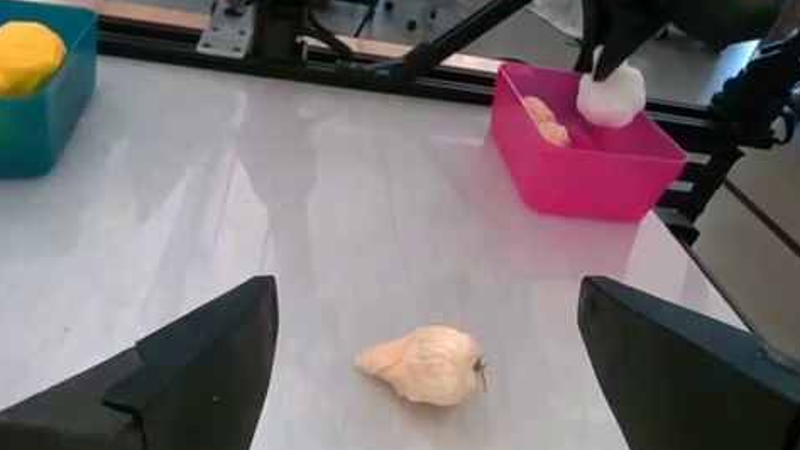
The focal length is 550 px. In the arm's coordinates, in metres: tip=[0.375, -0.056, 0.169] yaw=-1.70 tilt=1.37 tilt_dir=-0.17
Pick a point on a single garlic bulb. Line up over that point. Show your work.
Single garlic bulb: pixel (423, 362)
Going straight down, the gripper lands: below the picture
Gap right in the picture ≈ 0.037 m
Gap up in the picture ≈ 0.114 m
Picture right, in the arm's axes = (cos(yaw), sin(yaw)) = (cos(-1.70), sin(-1.70)) = (-0.129, -0.992)
Picture up, in the arm's axes = (-sin(yaw), cos(yaw)) = (0.992, -0.129)
Move = gap right · picture right + gap up · picture up = 0.037 · (-0.129, -0.992) + 0.114 · (0.992, -0.129) = (0.108, -0.051) m
Target = tip + move = (0.375, -0.056) + (0.108, -0.051) = (0.483, -0.107) m
Distance to move = √(0.108² + (-0.051)²) = 0.119 m
Lined up before moving (within 0.02 m)? 0.119 ≥ 0.02, so no
